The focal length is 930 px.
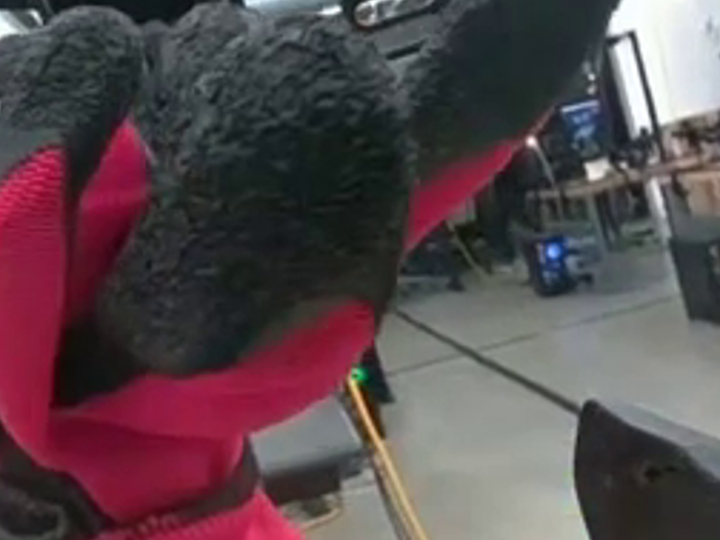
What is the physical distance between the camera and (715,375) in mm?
4621

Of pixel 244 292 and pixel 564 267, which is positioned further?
pixel 564 267

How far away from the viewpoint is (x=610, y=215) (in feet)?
22.618

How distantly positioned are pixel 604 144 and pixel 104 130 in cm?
647.5

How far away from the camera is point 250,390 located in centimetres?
12.4

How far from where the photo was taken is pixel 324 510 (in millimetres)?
3971

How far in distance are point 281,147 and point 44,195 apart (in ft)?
0.094

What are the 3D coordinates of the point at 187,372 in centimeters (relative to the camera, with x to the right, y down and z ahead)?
(-2.3, 1.3, 11.8)

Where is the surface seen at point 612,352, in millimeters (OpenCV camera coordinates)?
(1382, 470, 5553)

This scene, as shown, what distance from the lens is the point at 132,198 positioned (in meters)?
0.114

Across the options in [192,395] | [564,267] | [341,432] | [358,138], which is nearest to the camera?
[358,138]

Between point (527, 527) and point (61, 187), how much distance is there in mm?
3496

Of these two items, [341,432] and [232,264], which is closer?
[232,264]

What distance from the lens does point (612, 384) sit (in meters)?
4.938

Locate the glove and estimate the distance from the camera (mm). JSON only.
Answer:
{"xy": [192, 278], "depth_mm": 110}

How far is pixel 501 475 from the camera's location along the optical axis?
4.010 metres

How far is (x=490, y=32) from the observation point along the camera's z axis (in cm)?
13.6
